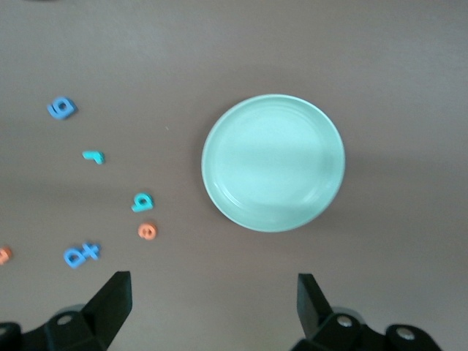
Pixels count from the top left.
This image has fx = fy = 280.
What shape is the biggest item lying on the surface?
Round, like a circle

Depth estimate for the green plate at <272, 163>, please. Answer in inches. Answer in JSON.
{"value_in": 16.3}

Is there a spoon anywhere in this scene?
No, there isn't

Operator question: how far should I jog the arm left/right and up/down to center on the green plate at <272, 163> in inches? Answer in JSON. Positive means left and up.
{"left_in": -2.6, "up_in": 1.9}

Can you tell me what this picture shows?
A pale turquoise plate sits on a plain grey surface with several small blue, teal and orange pieces scattered to its left, and two black gripper fingers show at the bottom edge.

